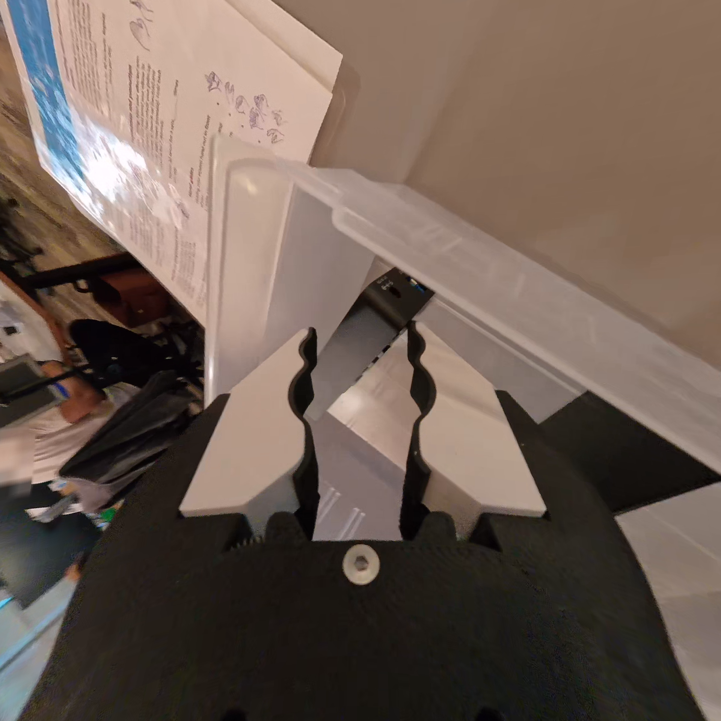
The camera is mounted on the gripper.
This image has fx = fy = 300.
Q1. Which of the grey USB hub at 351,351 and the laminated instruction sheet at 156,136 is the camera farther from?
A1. My answer is the laminated instruction sheet.

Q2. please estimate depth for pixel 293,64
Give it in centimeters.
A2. It's roughly 14.6 cm from the lens.

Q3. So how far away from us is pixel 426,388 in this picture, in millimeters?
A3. The depth is 99 mm.

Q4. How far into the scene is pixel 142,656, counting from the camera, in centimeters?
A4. Roughly 4.1 cm.

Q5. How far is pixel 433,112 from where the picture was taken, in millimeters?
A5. The depth is 130 mm.

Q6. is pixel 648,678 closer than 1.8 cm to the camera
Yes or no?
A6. no

